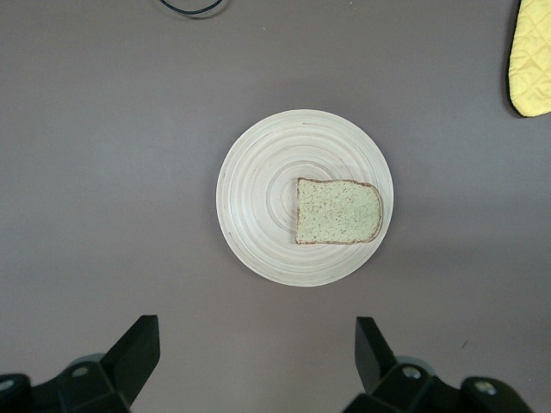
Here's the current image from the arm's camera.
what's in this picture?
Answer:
a slice of bread on a round whitish plate on a grey surface, with part of a yellow quilted item and a dark cable at the top and two black gripper fingers at the bottom.
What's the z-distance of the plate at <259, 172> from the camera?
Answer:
The depth is 593 mm.
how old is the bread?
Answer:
i can't tell how old it is from a photo.
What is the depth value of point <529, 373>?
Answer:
It's 621 mm away.
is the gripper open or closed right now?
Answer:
it's open
